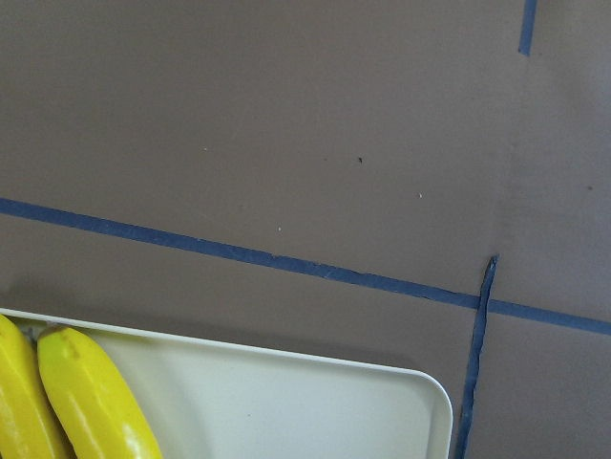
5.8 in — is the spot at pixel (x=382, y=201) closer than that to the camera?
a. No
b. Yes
a. No
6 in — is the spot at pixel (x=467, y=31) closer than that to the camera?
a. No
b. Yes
a. No
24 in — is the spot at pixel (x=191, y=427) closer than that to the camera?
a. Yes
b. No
a. Yes
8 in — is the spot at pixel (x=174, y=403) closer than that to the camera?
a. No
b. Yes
a. No
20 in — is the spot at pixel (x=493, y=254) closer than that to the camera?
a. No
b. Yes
b. Yes
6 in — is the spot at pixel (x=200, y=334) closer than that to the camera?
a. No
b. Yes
a. No
